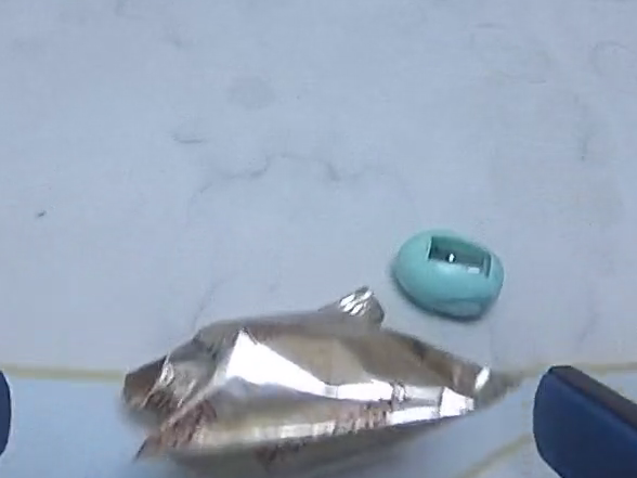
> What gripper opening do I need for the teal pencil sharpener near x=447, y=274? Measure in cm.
4.0 centimeters
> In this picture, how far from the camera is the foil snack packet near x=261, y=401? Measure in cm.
20.1 centimeters
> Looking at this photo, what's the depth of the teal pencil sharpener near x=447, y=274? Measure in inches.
11.1 inches
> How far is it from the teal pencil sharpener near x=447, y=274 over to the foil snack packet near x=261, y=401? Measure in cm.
10.5 centimeters
